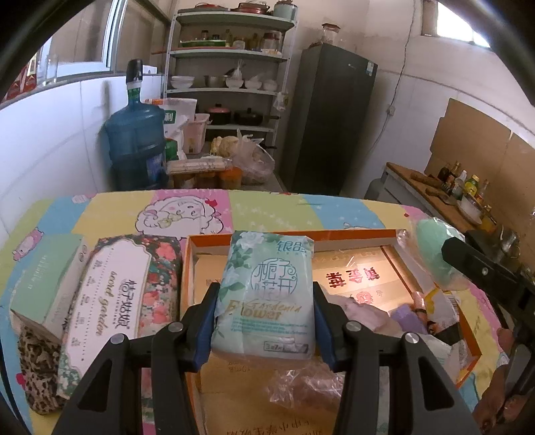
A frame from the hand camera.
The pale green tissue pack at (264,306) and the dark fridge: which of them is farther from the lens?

the dark fridge

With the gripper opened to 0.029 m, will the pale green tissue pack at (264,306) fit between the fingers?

no

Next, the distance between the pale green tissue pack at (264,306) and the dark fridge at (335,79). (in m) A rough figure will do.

1.79 m

